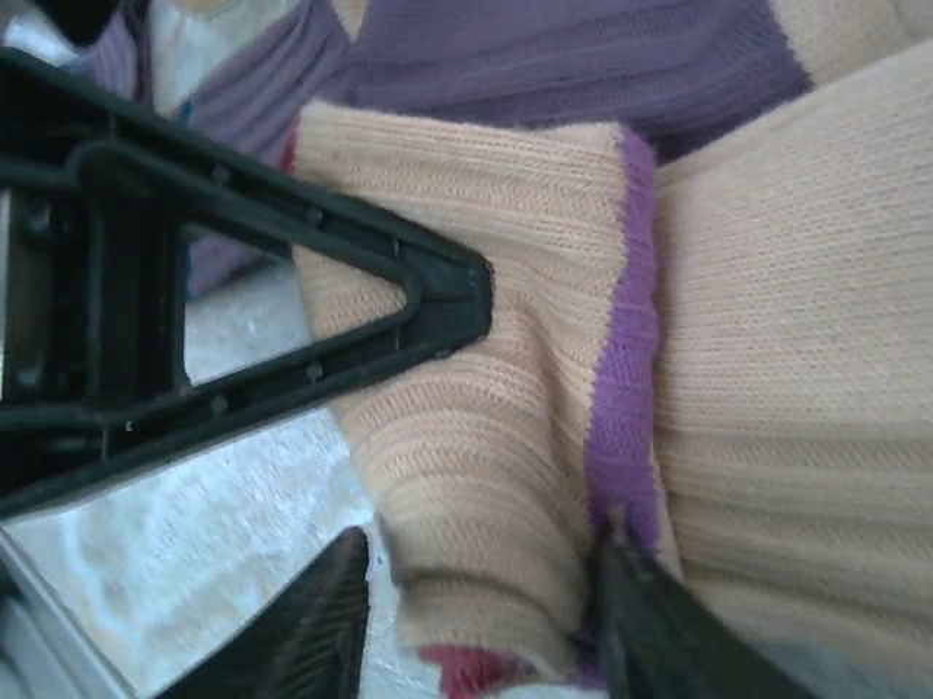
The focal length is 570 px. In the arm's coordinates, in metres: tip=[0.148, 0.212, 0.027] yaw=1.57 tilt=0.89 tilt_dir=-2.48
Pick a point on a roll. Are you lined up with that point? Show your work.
Roll: pixel (481, 437)
Spot straight below the gripper: (484, 558)
Offset right in the image ≈ 0.008 m
Offset up in the image ≈ 0.019 m
Image right, in the arm's axes = (cos(yaw), sin(yaw)) = (cos(1.57), sin(1.57)) = (0.001, 1.000)
Image up, in the arm's axes = (-sin(yaw), cos(yaw)) = (-1.000, 0.001)
Move = offset right · image right + offset up · image up = 0.008 · (0.001, 1.000) + 0.019 · (-1.000, 0.001) = (-0.019, 0.008) m
New position = tip + move = (0.148, 0.212) + (-0.019, 0.008) = (0.129, 0.220) m
Length of the move = √((-0.019)² + 0.008²) = 0.021 m
Lined up (within 0.02 m)? 0.021 ≥ 0.02, so no
